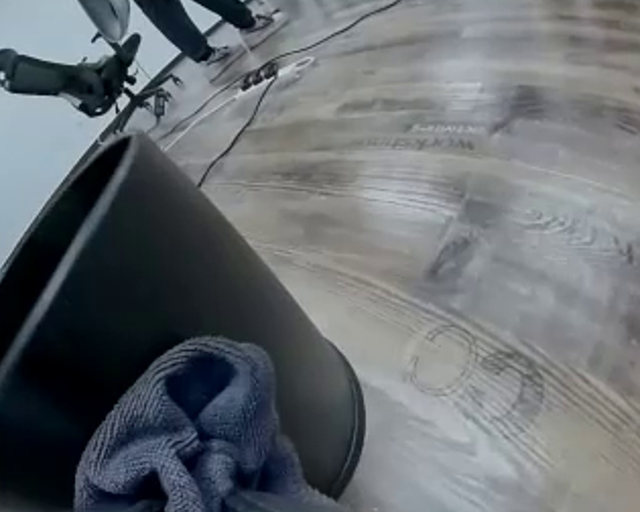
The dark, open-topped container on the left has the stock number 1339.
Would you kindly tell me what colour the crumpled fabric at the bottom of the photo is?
The crumpled fabric is greyish blue.

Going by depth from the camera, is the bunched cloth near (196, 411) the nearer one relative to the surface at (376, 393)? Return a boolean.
true

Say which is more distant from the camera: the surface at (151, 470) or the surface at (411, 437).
the surface at (411, 437)

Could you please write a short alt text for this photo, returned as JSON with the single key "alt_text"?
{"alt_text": "A tilted close-up of a bunched cloth beside a dark bin, with cables and a person's legs in the background on a wood-look surface."}

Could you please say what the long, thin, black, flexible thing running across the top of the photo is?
A black cable

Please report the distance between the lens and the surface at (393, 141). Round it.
48 cm

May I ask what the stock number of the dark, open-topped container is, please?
The stock number of the dark, open-topped container is 1339.

